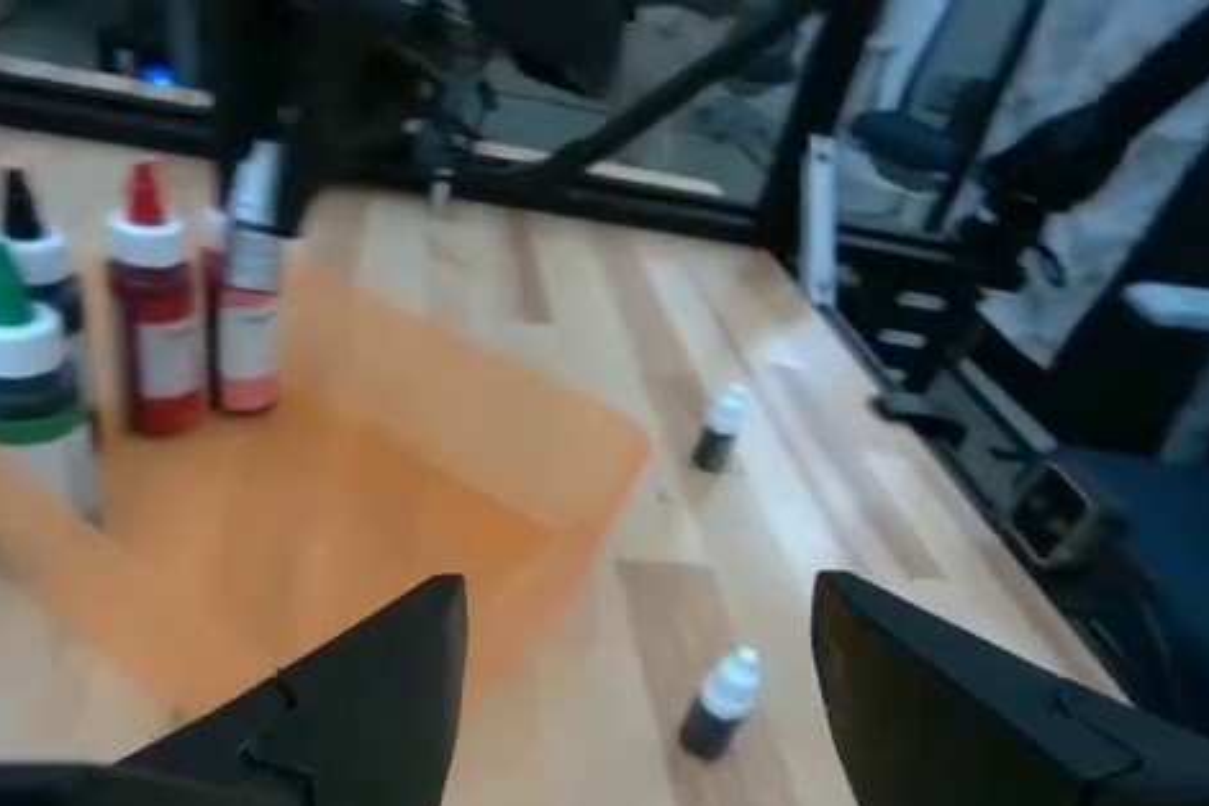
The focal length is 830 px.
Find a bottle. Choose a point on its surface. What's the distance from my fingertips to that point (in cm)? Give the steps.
Where the fingertips would meet: at (647, 616), depth ≈ 11.0 cm
Bottle: at (150, 273), depth ≈ 33.9 cm
Ahead = object depth - fingertip depth = 33.9 - 11.0 = 22.9 cm
Right of the fingertips ≈ -18.2 cm
Down from the fingertips ≈ -10.0 cm
Straight-line distance = √(ahead² + right² + down²) = √(22.9² + (-18.2)² + (-10.0)²) = 30.9 cm
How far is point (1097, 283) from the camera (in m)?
2.421
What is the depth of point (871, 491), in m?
0.483
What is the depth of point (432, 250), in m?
0.631
